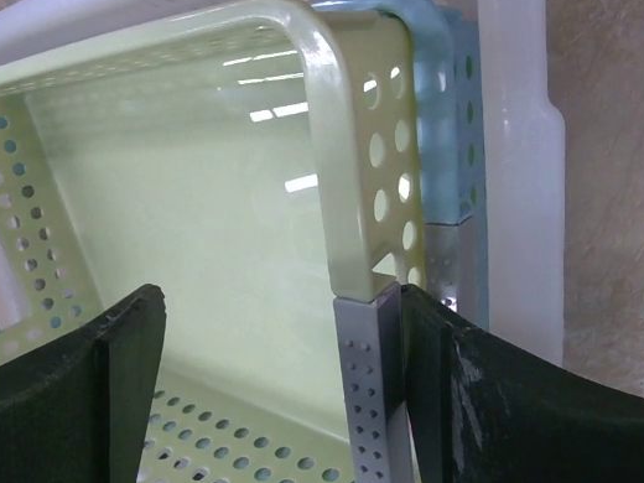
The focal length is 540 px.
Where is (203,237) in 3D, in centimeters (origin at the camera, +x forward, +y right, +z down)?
(26.3, -5.9, -0.2)

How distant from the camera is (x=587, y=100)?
0.208 meters

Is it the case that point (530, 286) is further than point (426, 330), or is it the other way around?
point (530, 286)

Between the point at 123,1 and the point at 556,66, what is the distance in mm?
172

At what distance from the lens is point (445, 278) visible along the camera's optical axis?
147 mm

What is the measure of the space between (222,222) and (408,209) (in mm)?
135

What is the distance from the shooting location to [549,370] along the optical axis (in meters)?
0.090

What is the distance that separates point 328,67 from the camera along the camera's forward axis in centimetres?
10.6

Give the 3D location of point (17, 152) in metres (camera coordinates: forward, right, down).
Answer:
(0.310, -0.183, -0.053)

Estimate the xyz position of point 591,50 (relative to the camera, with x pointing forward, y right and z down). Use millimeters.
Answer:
(203, 99, -70)

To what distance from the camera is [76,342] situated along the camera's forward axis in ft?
0.320

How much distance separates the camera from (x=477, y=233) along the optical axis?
0.150 meters

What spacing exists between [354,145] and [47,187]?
27.9 cm

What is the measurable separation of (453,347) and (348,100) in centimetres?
5.1

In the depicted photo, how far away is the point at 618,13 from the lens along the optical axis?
7.66 inches

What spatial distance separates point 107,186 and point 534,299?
0.232 m

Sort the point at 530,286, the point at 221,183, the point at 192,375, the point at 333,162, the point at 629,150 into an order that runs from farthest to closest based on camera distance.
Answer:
the point at 192,375
the point at 221,183
the point at 629,150
the point at 530,286
the point at 333,162

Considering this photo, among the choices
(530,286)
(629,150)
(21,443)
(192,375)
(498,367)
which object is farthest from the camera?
(192,375)

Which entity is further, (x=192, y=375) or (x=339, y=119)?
(x=192, y=375)

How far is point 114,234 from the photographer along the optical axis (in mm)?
310

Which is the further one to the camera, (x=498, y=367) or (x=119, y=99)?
(x=119, y=99)

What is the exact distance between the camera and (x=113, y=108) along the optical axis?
26.2 centimetres
